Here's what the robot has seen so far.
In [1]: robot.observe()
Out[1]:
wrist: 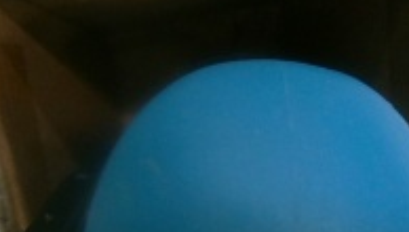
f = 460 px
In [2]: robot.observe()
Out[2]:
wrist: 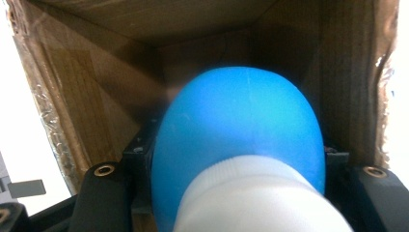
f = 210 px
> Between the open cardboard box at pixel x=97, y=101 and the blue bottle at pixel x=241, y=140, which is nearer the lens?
the blue bottle
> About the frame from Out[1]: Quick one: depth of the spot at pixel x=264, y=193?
0.068 metres
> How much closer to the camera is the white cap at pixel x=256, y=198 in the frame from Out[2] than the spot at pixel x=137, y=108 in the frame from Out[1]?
0.205 metres
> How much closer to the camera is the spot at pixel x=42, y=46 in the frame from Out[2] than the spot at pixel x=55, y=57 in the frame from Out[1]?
0.087 metres
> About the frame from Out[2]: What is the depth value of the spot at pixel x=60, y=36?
0.071 metres
